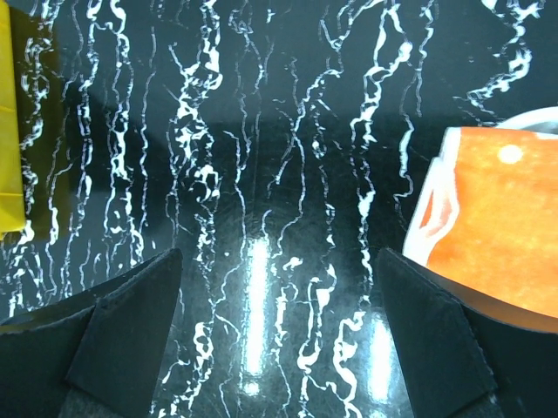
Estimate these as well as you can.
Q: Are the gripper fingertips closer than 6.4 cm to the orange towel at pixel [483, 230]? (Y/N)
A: N
